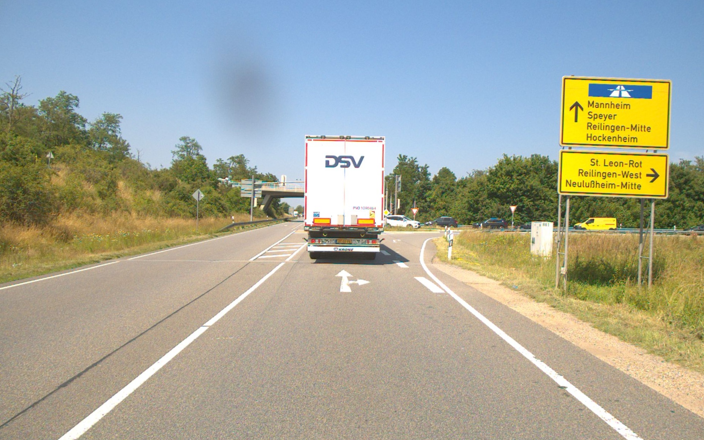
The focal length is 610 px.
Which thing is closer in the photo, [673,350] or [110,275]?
[673,350]

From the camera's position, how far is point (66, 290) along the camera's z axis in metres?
12.4

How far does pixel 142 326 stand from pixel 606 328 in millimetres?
6704

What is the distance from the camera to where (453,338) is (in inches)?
309

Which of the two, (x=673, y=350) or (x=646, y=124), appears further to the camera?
(x=646, y=124)

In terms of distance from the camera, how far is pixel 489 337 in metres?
7.87

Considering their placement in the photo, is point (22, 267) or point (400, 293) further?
point (22, 267)

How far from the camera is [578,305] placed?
34.9ft

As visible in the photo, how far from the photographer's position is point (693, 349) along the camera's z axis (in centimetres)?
752

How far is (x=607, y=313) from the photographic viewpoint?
33.6 feet

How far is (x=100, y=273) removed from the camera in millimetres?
16078

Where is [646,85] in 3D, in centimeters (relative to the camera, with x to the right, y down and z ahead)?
(618, -269, 1279)

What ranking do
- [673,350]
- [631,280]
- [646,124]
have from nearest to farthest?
[673,350] → [631,280] → [646,124]

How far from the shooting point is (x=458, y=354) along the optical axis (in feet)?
22.7

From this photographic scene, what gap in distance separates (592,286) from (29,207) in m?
24.9

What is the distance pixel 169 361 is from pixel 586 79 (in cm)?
1025

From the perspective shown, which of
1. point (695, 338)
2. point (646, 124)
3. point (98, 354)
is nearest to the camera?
point (98, 354)

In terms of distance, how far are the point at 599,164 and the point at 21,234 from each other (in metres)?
21.5

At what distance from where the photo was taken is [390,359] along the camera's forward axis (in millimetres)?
6571

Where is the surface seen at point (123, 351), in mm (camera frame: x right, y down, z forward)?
(-2553, 1400, 6893)

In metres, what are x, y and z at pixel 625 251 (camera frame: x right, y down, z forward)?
(6.56, 0.73, 14.63)

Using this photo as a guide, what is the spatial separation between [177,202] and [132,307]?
52.1 meters

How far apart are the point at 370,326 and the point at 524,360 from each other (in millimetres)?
2521
